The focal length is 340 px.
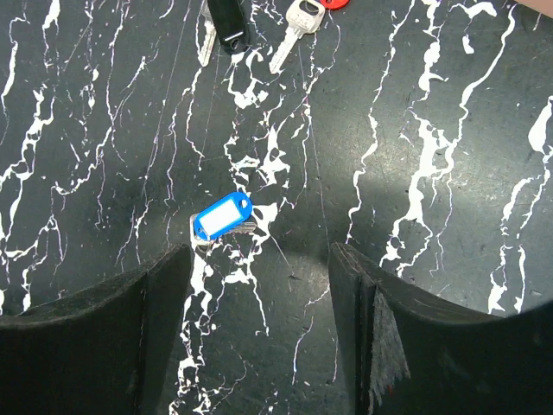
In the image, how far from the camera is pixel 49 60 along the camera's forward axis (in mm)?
285

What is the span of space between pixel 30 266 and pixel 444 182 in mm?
349

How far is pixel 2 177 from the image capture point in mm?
309

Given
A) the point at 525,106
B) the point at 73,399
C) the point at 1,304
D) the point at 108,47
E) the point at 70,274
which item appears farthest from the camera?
the point at 1,304

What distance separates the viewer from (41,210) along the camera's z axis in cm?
29.9

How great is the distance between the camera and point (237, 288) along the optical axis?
25.0 centimetres

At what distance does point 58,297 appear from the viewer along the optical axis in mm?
300

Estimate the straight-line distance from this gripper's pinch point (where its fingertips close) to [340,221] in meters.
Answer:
0.092

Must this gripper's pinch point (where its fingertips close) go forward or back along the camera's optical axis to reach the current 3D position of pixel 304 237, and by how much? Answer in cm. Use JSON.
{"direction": "forward", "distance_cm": 8.4}

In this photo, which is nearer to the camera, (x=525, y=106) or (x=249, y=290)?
(x=525, y=106)

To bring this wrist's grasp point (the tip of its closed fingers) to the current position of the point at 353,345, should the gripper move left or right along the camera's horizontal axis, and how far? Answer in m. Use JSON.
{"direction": "right", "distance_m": 0.032}

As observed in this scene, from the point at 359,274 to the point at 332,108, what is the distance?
14.9 centimetres

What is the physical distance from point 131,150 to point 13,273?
174 mm

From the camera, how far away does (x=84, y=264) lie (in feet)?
0.948

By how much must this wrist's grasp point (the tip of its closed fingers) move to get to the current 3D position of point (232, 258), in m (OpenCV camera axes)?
(-0.025, 0.018, 0.101)

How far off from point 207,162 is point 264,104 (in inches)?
2.34

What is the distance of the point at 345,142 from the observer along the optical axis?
222mm

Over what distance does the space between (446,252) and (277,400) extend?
0.520 feet

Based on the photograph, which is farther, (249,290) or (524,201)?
(249,290)

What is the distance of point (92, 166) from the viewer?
0.280 meters

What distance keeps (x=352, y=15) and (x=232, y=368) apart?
26.0 centimetres

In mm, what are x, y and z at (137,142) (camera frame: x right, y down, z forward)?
(-109, -54, 266)

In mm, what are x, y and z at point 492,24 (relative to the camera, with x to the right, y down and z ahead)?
(124, -108, 194)

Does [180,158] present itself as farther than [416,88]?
Yes

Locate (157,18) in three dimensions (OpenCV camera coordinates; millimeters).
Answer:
(-90, -145, 254)

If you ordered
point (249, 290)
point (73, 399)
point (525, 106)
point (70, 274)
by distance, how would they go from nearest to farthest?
point (73, 399) < point (525, 106) < point (249, 290) < point (70, 274)

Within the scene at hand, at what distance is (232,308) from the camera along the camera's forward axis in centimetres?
25.3
